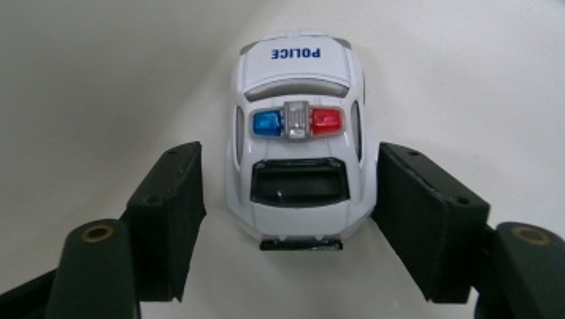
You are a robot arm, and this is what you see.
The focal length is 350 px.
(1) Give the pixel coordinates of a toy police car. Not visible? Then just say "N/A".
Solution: (294, 142)
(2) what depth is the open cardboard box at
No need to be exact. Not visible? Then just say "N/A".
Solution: N/A
